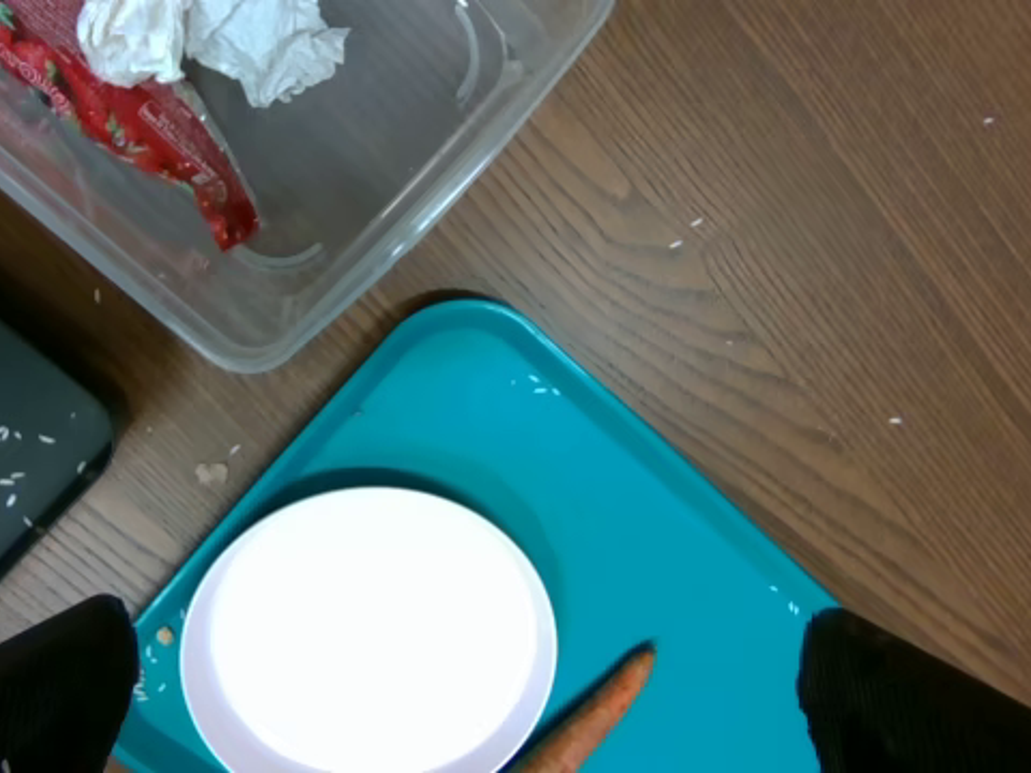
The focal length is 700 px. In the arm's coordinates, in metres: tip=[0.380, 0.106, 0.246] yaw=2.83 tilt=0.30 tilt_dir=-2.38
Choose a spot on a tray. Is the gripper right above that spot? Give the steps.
Tray: at (471, 417)
Where the gripper would land: (394, 359)
Gap right in the picture: about 0.038 m
Gap up in the picture: about -0.031 m
Picture right, in the arm's axes = (cos(yaw), sin(yaw)) = (cos(2.83), sin(2.83)) = (-0.952, 0.307)
Picture up, in the arm's axes = (-sin(yaw), cos(yaw)) = (-0.307, -0.952)
Move = gap right * picture right + gap up * picture up = 0.038 * (-0.952, 0.307) + (-0.031) * (-0.307, -0.952) = (-0.027, 0.041) m
New position = tip + move = (0.380, 0.106) + (-0.027, 0.041) = (0.353, 0.147) m
Length of the move = sqrt((-0.027)^2 + 0.041^2) = 0.049 m
Lined up (within 0.02 m)? 0.049 >= 0.02, so no
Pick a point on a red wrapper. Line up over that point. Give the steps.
Red wrapper: at (140, 121)
Where the gripper would land: (394, 359)
Gap right in the picture: about -0.099 m
Gap up in the picture: about 0.099 m
Picture right, in the arm's axes = (cos(yaw), sin(yaw)) = (cos(2.83), sin(2.83)) = (-0.952, 0.307)
Picture up, in the arm's axes = (-sin(yaw), cos(yaw)) = (-0.307, -0.952)
Move = gap right * picture right + gap up * picture up = -0.099 * (-0.952, 0.307) + 0.099 * (-0.307, -0.952) = (0.064, -0.125) m
New position = tip + move = (0.380, 0.106) + (0.064, -0.125) = (0.444, -0.019) m
Length of the move = sqrt(0.064^2 + (-0.125)^2) = 0.140 m
Already lined up (within 0.02 m)? 0.140 >= 0.02, so no
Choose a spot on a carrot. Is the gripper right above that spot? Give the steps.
Carrot: at (628, 677)
Where the gripper would land: (394, 359)
Gap right in the picture: about 0.125 m
Gap up in the picture: about -0.177 m
Picture right, in the arm's axes = (cos(yaw), sin(yaw)) = (cos(2.83), sin(2.83)) = (-0.952, 0.307)
Picture up, in the arm's axes = (-sin(yaw), cos(yaw)) = (-0.307, -0.952)
Move = gap right * picture right + gap up * picture up = 0.125 * (-0.952, 0.307) + (-0.177) * (-0.307, -0.952) = (-0.065, 0.207) m
New position = tip + move = (0.380, 0.106) + (-0.065, 0.207) = (0.315, 0.313) m
Length of the move = sqrt((-0.065)^2 + 0.207^2) = 0.217 m
Lined up (within 0.02 m)? 0.217 >= 0.02, so no
